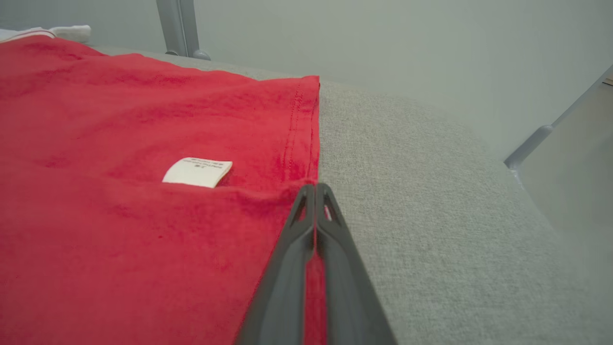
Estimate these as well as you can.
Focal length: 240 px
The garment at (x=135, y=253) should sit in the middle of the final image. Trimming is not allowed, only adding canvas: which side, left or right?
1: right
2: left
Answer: 2
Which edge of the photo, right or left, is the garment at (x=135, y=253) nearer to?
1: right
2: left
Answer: 2
